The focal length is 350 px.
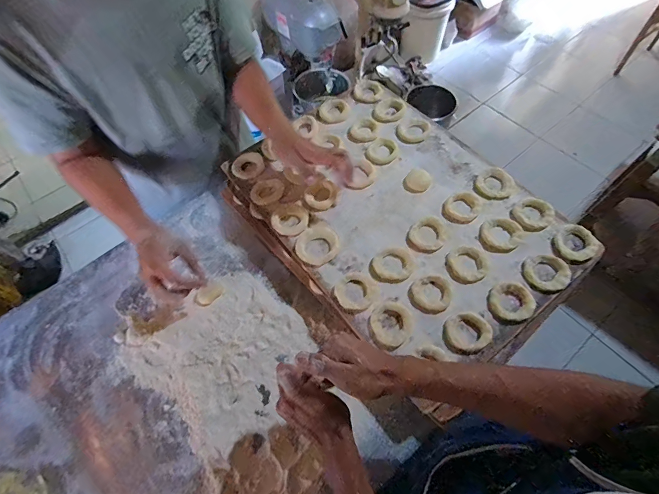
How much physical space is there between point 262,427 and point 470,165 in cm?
59.3

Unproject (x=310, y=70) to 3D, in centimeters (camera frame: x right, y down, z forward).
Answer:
(-9.2, -85.1, 169.0)

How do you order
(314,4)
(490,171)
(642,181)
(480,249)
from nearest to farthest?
(480,249) → (490,171) → (642,181) → (314,4)

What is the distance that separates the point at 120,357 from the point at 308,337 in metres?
0.32

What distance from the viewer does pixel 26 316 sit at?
635 mm

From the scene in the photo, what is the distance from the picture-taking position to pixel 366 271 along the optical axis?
1.922 feet

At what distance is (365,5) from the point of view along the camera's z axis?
1.66 meters

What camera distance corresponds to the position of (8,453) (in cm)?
53.1

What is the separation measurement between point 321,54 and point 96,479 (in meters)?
1.57

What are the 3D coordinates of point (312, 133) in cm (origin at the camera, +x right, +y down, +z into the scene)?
(-3.5, -24.2, 74.6)

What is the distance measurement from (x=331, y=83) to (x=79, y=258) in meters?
1.48

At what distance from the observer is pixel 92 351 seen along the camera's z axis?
0.61 m

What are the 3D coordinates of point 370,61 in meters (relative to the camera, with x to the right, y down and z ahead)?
(0.225, -1.008, 1.911)

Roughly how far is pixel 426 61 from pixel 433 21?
223mm

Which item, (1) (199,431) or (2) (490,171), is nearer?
(1) (199,431)

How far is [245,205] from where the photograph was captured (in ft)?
2.24

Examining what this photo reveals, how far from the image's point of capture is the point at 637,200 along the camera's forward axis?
4.011ft

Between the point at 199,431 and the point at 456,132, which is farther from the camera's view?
the point at 456,132

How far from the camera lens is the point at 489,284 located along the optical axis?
1.860ft

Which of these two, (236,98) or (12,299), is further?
(12,299)

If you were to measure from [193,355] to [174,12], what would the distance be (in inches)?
22.05

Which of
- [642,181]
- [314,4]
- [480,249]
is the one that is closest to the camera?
[480,249]

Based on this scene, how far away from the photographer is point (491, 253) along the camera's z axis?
0.59 meters
